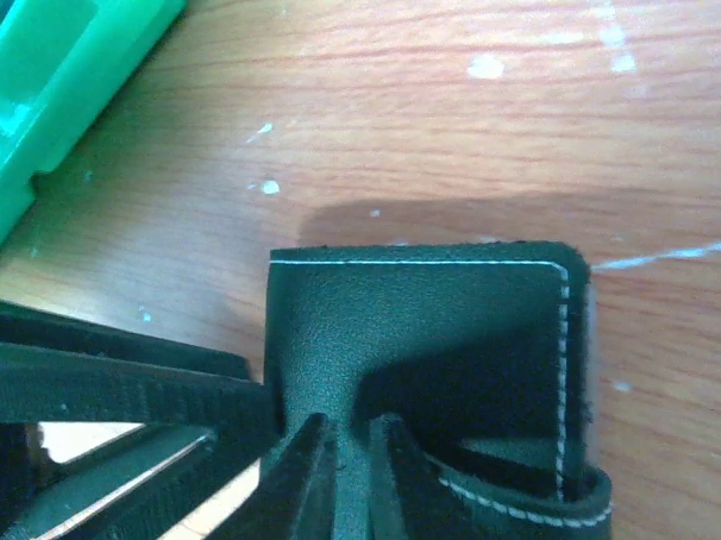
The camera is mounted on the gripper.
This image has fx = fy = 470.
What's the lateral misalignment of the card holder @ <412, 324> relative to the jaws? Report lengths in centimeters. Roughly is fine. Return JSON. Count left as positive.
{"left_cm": -1}
